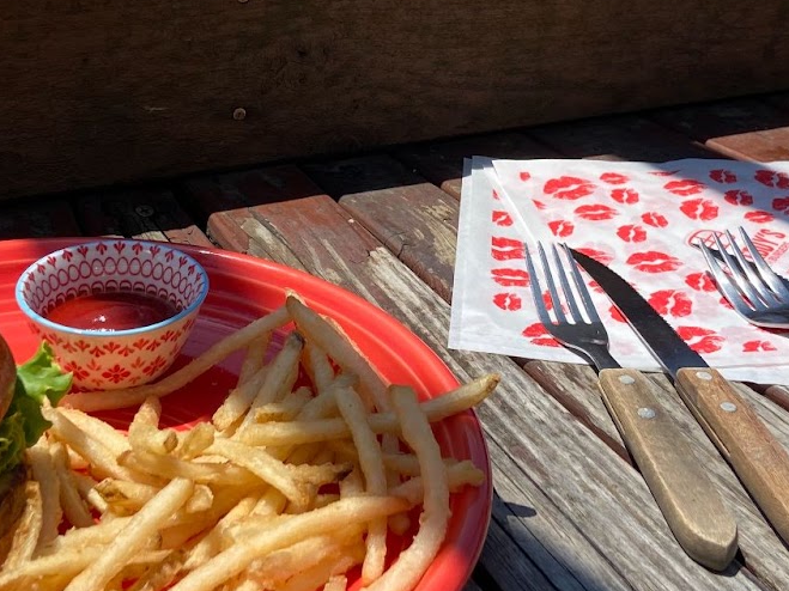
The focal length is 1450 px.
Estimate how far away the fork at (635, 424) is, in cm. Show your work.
Endpoints: (527, 242), (730, 567)
Actual size ≈ 14.3 cm
Size in pixels = √((730 - 527)² + (567 - 242)²) = 383 px
Distance = focal length · actual size / size in pixels = 1450 · 14.3 / 383 = 54.1 cm
